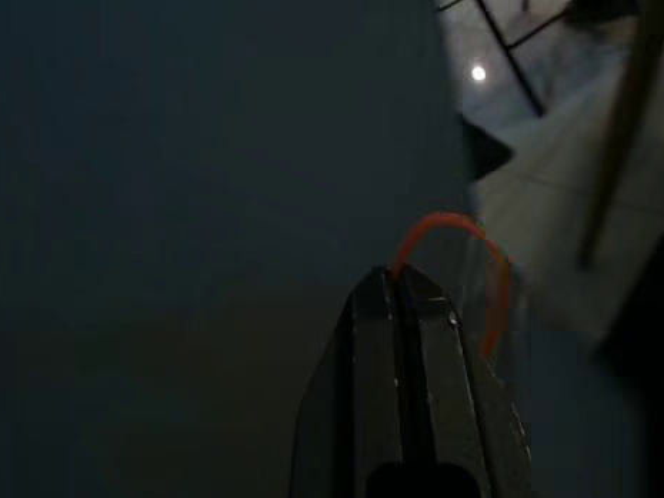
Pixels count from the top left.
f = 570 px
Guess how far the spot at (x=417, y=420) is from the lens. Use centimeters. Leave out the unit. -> 7.3
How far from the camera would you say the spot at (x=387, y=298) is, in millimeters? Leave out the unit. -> 94
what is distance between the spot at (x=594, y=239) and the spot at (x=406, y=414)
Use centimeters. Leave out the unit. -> 96.8
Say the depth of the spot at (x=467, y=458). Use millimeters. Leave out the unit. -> 67
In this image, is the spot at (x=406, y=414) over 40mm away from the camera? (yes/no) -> yes
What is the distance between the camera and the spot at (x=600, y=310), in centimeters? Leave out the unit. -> 91.8
